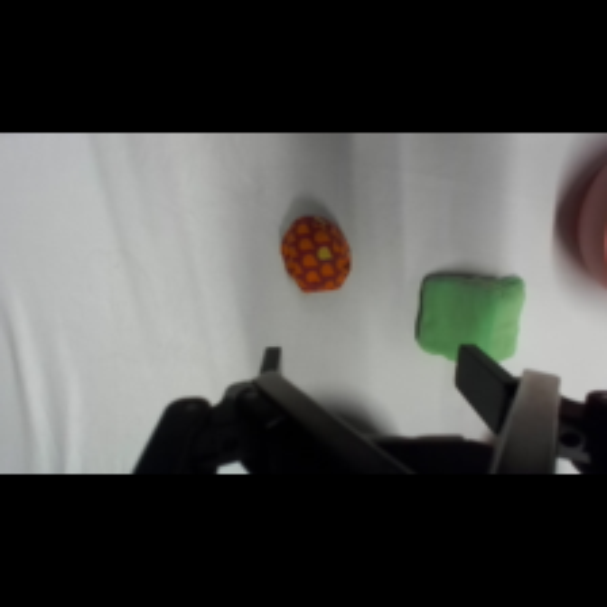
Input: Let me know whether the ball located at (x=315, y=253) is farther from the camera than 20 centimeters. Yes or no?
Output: Yes
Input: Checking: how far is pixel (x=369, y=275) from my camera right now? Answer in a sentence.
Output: From the viewpoint of this photo, pixel (x=369, y=275) is 33.1 centimeters away.
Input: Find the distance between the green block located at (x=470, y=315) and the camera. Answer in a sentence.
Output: Measured from the camera, the green block located at (x=470, y=315) is 30.5 centimeters away.
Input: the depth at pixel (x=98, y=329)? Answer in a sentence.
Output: Pixel (x=98, y=329) sits 34.6 centimeters from the camera.
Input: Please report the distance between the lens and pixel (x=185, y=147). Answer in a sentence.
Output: Relative to the camera, pixel (x=185, y=147) sits at a depth of 29.7 centimeters.
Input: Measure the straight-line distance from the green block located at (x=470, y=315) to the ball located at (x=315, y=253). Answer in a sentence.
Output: The direct distance between the green block located at (x=470, y=315) and the ball located at (x=315, y=253) works out to 15.7 centimeters.
